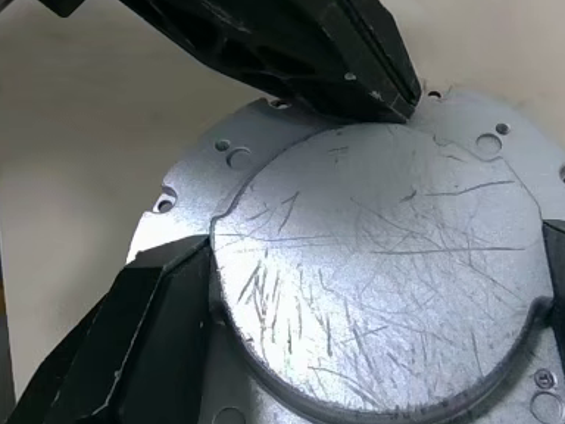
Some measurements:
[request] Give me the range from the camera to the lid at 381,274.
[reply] Around 9.8 cm
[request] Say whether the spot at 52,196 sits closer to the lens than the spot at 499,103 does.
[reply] No
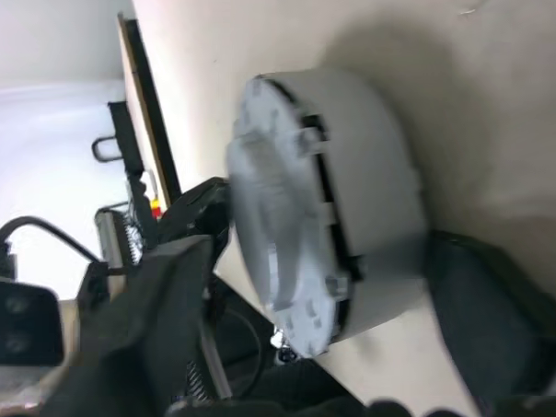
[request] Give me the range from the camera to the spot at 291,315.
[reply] Around 11.9 cm
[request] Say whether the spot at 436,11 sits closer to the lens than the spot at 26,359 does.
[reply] Yes
